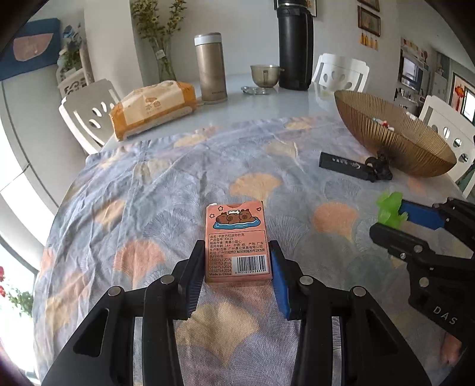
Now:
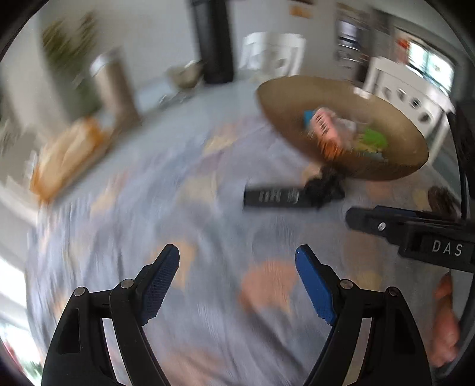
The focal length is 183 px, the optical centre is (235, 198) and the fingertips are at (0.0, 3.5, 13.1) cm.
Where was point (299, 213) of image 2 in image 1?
[358, 180]
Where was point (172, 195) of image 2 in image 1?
[260, 147]
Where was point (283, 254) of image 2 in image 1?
[347, 200]
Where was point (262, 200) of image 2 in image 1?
[335, 161]
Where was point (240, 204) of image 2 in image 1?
[316, 163]
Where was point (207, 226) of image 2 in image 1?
[290, 169]
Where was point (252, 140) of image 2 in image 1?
[325, 130]
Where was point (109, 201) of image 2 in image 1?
[197, 141]
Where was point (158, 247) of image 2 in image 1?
[245, 176]
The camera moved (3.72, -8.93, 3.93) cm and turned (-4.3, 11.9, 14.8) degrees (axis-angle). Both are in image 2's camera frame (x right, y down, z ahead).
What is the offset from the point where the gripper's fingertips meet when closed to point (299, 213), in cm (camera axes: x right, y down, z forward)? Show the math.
In image 1: (358, 180)
Lens distortion: too large to triangulate
Depth ≈ 18.1 cm
Right of the camera ≈ 6.6 cm
Down from the camera ≈ 1.6 cm
From the fingertips = (right, down, depth) - fingertips = (6.6, 1.6, 18.1) - (0.0, 3.5, 13.1) = (6.6, -1.9, 5.0) cm
Would closing now pinch that exact spot? no
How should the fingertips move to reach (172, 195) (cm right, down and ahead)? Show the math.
In image 1: (260, 147)
Lens distortion: small
Without the rotation = (260, 147) rotated by (4.3, -11.9, -14.8) degrees = (206, 132)
Shift in y = 132 - 195 = -63 px
Pixels from centre = 132 - 198 = -66 px
Depth = (focal length × move down - pixels from centre × move ahead) / shift = (183 × (-8.93) - (-66) × 3.93) / (-63) = (-1634.19 - (-259.38)) / (-63) = -1374.81 / (-63) = 21.8 cm
Right of the camera ≈ -7.8 cm
Down from the camera ≈ -0.3 cm
From the fingertips = (right, down, depth) - fingertips = (-7.8, -0.3, 21.8) - (0.0, 3.5, 13.1) = (-7.8, -3.8, 8.7) cm
Would closing now pinch that exact spot? no
